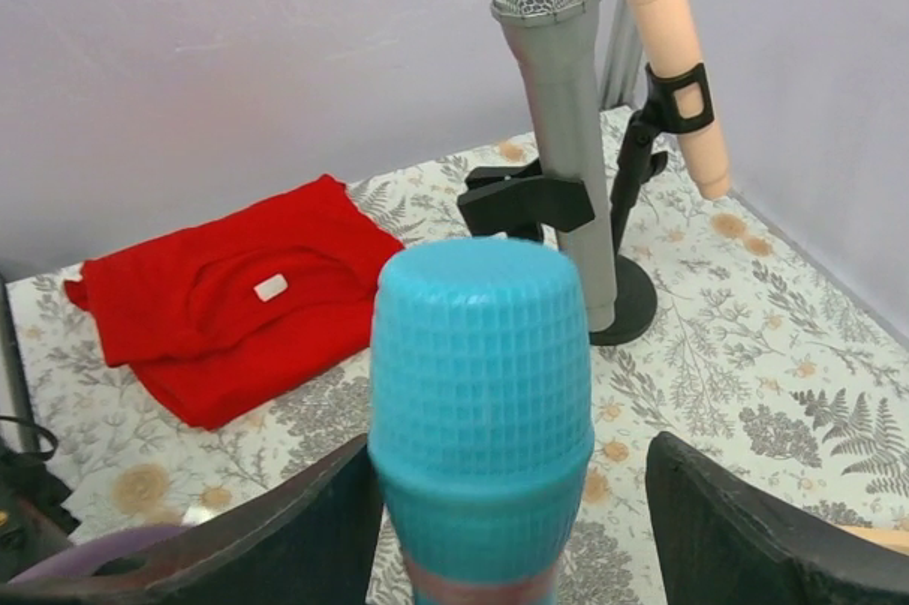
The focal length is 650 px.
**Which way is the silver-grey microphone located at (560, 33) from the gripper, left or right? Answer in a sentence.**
To bring the tool in line with the silver-grey microphone located at (560, 33), nudge it right.

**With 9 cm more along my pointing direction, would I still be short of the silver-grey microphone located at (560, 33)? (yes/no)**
Yes

